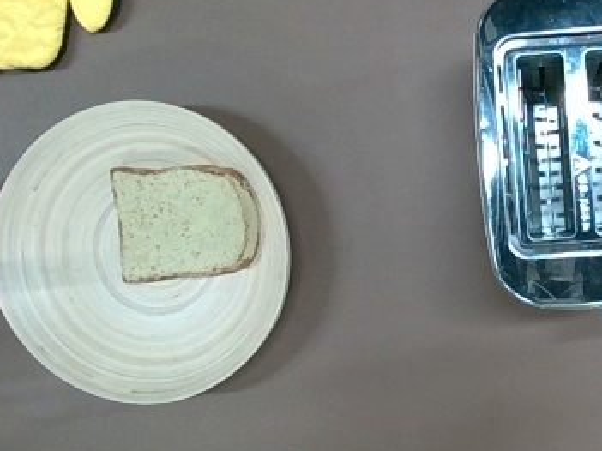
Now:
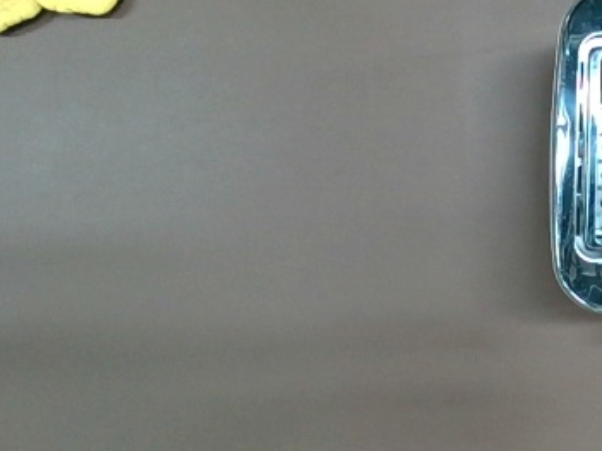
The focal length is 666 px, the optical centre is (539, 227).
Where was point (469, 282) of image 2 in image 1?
[428, 292]
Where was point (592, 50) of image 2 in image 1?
[506, 53]
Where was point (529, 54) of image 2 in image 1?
[462, 63]
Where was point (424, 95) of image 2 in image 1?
[366, 114]
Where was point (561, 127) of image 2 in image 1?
[485, 131]
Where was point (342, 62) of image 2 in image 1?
[283, 90]
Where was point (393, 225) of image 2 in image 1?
[348, 244]
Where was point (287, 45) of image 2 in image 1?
[228, 79]
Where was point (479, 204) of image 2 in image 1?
[430, 216]
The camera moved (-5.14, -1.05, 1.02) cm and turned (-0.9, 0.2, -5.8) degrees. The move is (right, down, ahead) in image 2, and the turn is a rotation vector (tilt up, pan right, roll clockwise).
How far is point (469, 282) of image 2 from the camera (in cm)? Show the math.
Match in image 1: (428, 292)
Lens distortion: small
Corrected for the turn = (428, 292) rotated by (0.9, -0.2, 5.8) degrees = (420, 270)
Disparity in x = 420 − 469 = -49 px
Pixels from centre = 420 − 539 = -119 px
Depth = (focal length × move right − pixels from centre × move ahead) / disparity = (666 × (-5.14) − (-119) × 1.02) / (-49) = (-3423.24 − (-121.38)) / (-49) = -3301.86 / (-49) = 67.4 cm
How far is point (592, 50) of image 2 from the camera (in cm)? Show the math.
Match in image 1: (506, 53)
Lens distortion: small
Corrected for the turn = (506, 53) rotated by (0.9, -0.2, 5.8) degrees = (522, 39)
Disparity in x = 522 − 592 = -70 px
Pixels from centre = 522 − 539 = -17 px
Depth = (focal length × move right − pixels from centre × move ahead) / disparity = (666 × (-5.14) − (-17) × 1.02) / (-70) = (-3423.24 − (-17.34)) / (-70) = -3405.9 / (-70) = 48.7 cm
